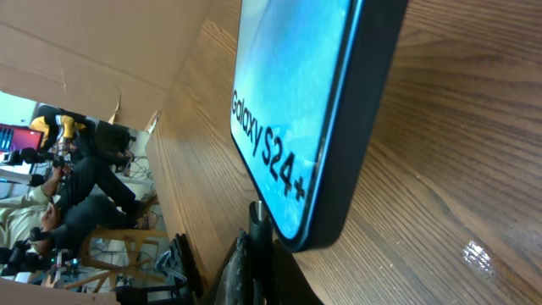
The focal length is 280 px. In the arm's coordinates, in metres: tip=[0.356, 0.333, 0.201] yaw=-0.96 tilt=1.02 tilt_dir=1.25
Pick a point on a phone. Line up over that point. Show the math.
Phone: pixel (289, 85)
Where the gripper would land: (436, 247)
Offset right in the image ≈ 0.039 m (measured parallel to the ground, though from here the point appears left of the landing spot)
Offset up in the image ≈ 0.034 m
Image right, in the arm's axes = (cos(yaw), sin(yaw)) = (cos(-0.96), sin(-0.96)) = (0.574, -0.819)
Image up, in the arm's axes = (-sin(yaw), cos(yaw)) = (0.819, 0.574)
Move = offset right × image right + offset up × image up = 0.039 × (0.574, -0.819) + 0.034 × (0.819, 0.574) = (0.050, -0.012) m
Target = tip + move = (0.356, 0.333) + (0.050, -0.012) = (0.406, 0.321) m
Distance to move = √(0.050² + (-0.012)²) = 0.051 m
Lined up already (within 0.02 m)? 0.051 ≥ 0.02, so no
